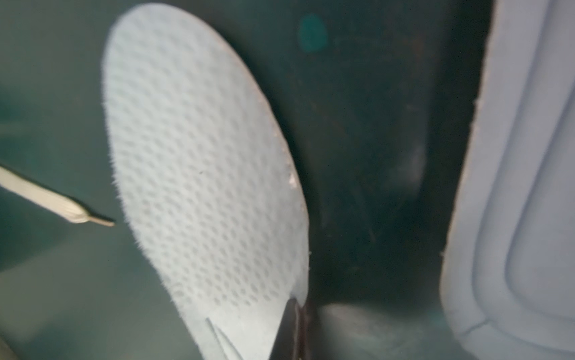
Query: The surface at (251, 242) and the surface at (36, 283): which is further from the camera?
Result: the surface at (36, 283)
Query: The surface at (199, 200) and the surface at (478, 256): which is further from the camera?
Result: the surface at (199, 200)
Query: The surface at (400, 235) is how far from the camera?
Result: approx. 3.0 inches
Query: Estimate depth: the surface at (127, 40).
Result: approx. 3.3 inches
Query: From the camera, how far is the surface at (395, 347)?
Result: approx. 3.5 inches
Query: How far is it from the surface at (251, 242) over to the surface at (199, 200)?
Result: approx. 1.0 inches
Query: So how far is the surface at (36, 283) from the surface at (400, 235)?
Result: approx. 10.8 inches
